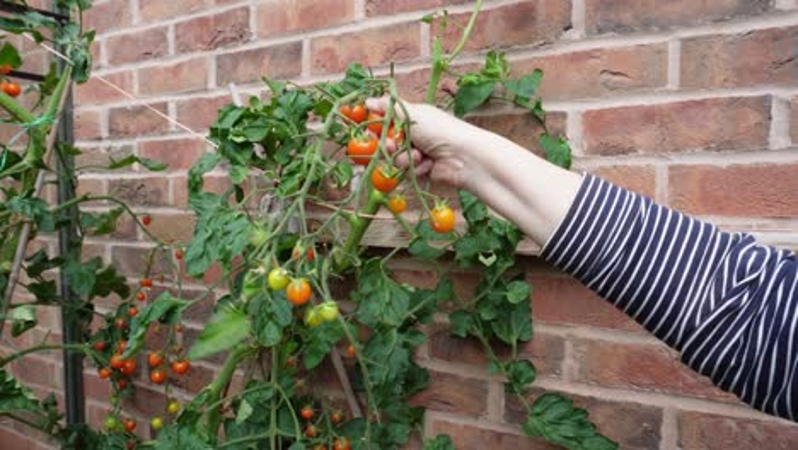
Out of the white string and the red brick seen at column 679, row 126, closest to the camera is the red brick.
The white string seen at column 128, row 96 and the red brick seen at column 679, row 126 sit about 3 feet from each other.
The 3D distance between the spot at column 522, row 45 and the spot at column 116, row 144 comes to 3 feet.
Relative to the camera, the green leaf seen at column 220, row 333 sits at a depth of 4 feet.
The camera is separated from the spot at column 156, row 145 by 5 feet.
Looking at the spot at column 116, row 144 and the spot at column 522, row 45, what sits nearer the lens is the spot at column 522, row 45.
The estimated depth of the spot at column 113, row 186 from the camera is 6 feet.
